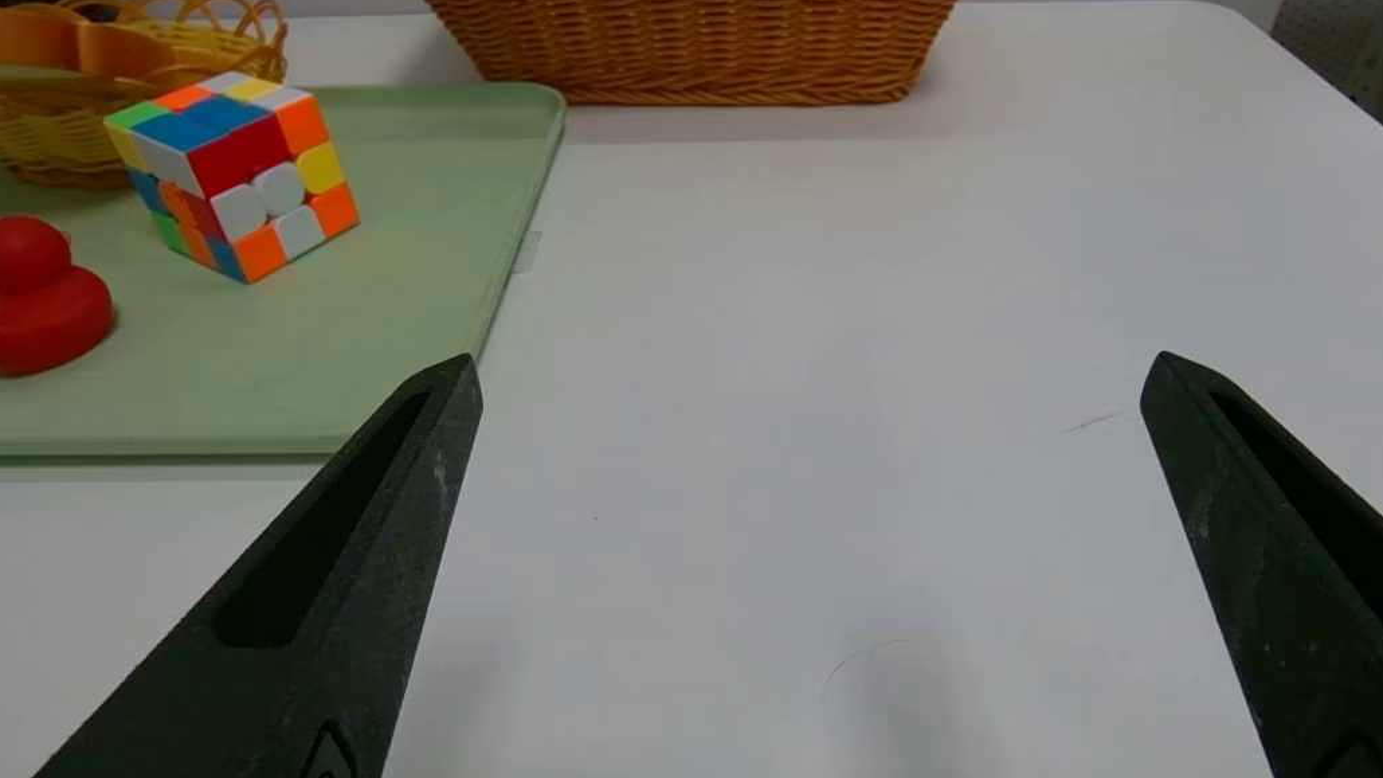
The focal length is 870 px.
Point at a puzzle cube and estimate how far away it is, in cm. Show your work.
Position in the image: (227, 153)
Endpoints: (196, 84), (285, 263)
Size in the image = √((285 - 196)² + (263 - 84)²) = 200 px
Physical size ≈ 7.5 cm
Depth = focal length × physical size / size in the image = 870 × 7.5 / 200 = 32.6 cm
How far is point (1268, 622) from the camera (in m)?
0.088
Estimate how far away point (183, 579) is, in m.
0.232
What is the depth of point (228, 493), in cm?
25.5
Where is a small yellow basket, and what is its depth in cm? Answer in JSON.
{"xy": [24, 122], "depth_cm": 35.9}
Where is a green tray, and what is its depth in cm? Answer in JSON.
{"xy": [234, 368], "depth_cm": 29.6}
